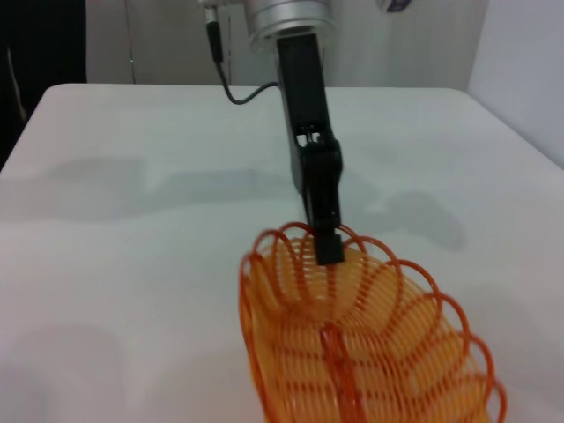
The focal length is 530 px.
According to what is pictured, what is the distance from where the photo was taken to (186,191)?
0.528 m

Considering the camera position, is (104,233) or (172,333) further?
(104,233)

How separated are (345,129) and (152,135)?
0.243m

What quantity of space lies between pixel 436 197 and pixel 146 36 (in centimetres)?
140.2

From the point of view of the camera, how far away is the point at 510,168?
2.114 feet

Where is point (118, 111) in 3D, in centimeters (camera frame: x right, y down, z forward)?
(-21.2, -12.7, 67.2)

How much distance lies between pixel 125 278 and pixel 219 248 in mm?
82

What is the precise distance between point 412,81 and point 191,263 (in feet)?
2.913

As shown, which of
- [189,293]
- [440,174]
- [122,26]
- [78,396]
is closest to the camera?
[78,396]

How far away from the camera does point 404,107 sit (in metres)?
0.783

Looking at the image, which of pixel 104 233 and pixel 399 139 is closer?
pixel 104 233

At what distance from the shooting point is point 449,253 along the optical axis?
48.4cm

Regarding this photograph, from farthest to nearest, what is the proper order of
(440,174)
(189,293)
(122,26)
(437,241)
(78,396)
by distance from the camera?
(122,26), (440,174), (437,241), (189,293), (78,396)

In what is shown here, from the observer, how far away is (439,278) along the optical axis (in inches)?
17.83

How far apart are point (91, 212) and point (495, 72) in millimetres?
598

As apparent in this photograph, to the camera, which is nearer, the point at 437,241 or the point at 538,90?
the point at 437,241

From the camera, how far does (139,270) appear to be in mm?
423

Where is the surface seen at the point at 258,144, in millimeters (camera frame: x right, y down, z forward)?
(-35, -81, 633)

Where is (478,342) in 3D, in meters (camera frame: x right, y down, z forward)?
(0.134, 0.091, 0.378)

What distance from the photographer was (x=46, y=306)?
382 mm

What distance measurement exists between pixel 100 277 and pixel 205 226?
0.346 ft

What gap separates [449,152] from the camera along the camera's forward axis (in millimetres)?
664

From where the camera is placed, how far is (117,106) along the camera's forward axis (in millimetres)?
685
